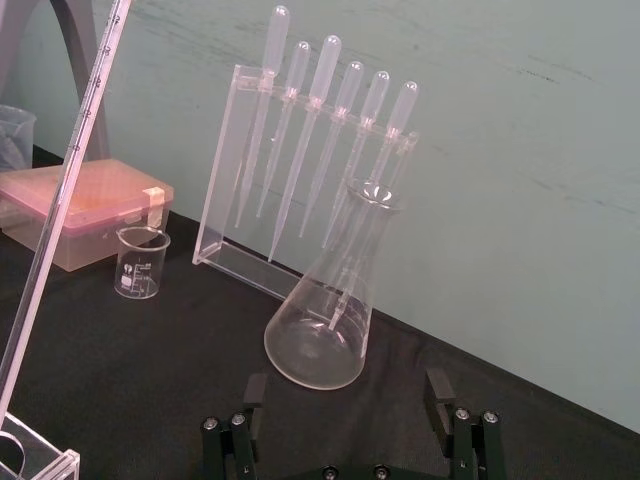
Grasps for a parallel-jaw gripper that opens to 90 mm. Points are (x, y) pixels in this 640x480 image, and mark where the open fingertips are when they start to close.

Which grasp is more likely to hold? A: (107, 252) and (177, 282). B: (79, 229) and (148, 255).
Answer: A

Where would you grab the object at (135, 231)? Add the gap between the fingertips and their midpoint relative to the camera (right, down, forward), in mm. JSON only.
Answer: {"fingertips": [[100, 263], [178, 271]], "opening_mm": 60, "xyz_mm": [-153, 18, 327]}

